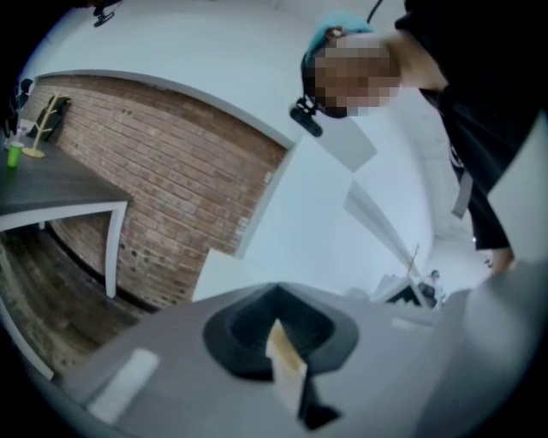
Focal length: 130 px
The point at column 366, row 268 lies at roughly 48 inches from the camera.
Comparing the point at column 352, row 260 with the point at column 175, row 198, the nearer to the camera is the point at column 175, row 198.
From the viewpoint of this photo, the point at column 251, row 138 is 26 inches away.
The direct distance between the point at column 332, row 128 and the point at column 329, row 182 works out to 11 inches.
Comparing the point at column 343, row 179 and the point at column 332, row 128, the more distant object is the point at column 343, row 179.
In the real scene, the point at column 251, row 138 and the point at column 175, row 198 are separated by 21 inches, point to point.
